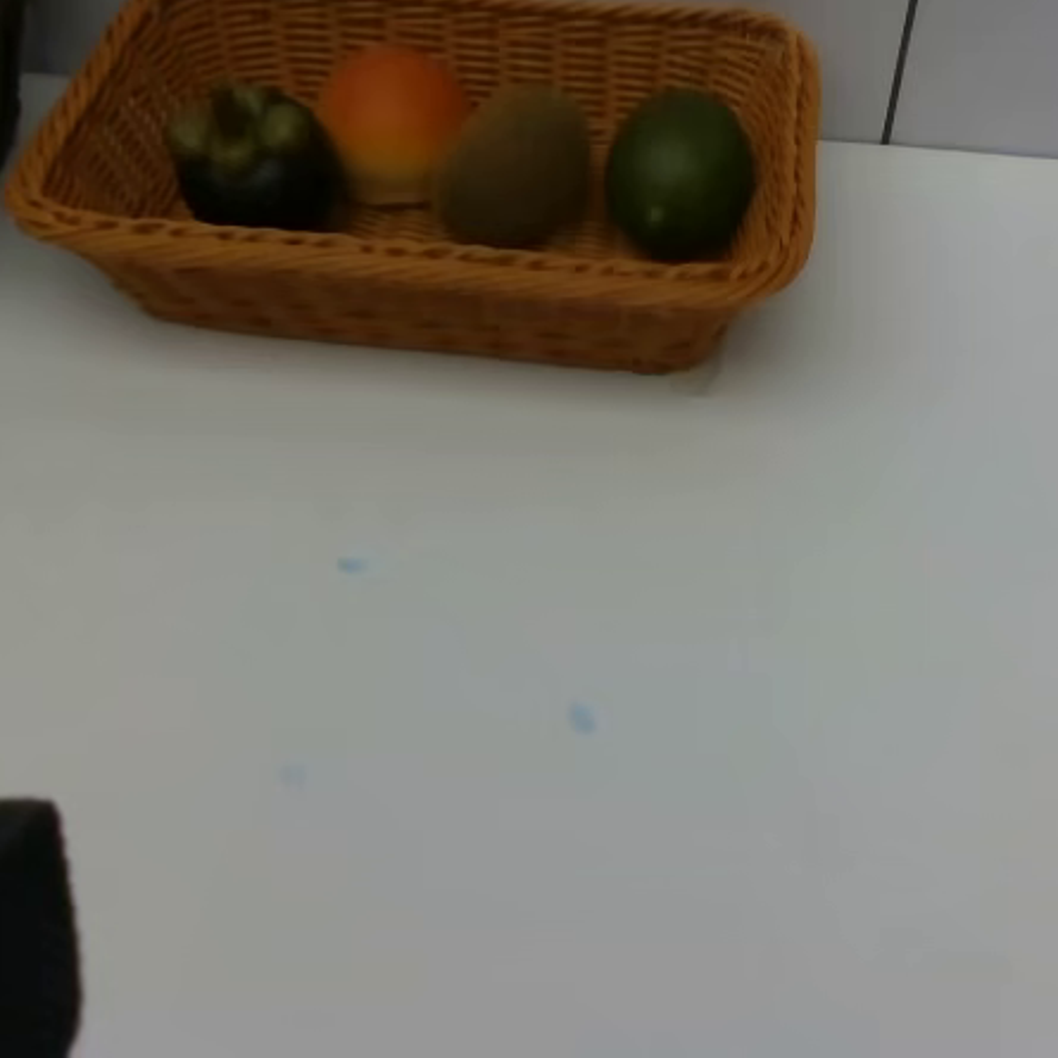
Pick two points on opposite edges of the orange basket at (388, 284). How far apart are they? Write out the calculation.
Real size ≈ 29.4 cm
Endpoints: (36, 137), (811, 200)
Size in pixels = √((811 − 36)² + (200 − 137)²) = 778 px
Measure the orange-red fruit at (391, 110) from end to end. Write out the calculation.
Real size ≈ 6.5 cm
Endpoints: (353, 191), (419, 54)
Size in pixels = √((419 − 353)² + (191 − 54)²) = 152 px
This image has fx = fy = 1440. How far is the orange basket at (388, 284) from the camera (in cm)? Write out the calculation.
Depth = focal length × real size / size in pixels = 1440 × 29.4 / 778 = 54.4 cm
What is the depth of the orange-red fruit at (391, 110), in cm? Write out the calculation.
Depth = focal length × real size / size in pixels = 1440 × 6.5 / 152 = 61.6 cm
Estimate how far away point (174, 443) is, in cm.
54.2
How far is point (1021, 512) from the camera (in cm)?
53.0
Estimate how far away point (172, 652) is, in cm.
47.7
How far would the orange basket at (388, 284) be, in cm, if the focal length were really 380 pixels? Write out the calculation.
Depth = focal length × real size / size in pixels = 380 × 29.4 / 778 = 14.4 cm
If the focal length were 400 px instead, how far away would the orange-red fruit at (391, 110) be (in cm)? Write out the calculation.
Depth = focal length × real size / size in pixels = 400 × 6.5 / 152 = 17.1 cm
